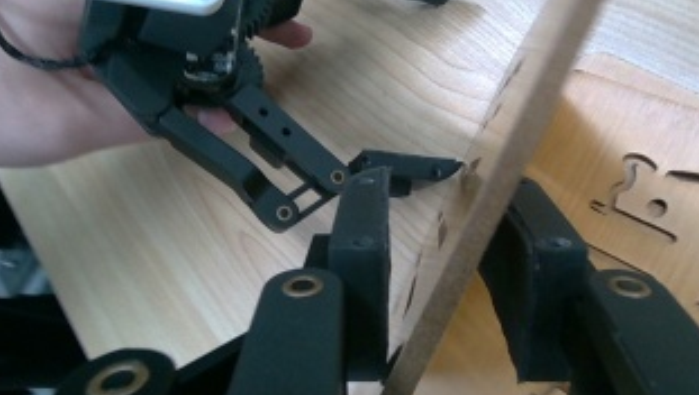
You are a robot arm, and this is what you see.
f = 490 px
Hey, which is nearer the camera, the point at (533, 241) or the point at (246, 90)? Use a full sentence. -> Of the point at (246, 90) and the point at (533, 241), the one nearer the lens is the point at (533, 241).
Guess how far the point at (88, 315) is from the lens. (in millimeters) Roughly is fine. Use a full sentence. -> The point at (88, 315) lies at roughly 315mm from the camera.
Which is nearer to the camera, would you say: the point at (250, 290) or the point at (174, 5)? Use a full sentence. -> Between the point at (250, 290) and the point at (174, 5), the lens is nearest to the point at (174, 5).
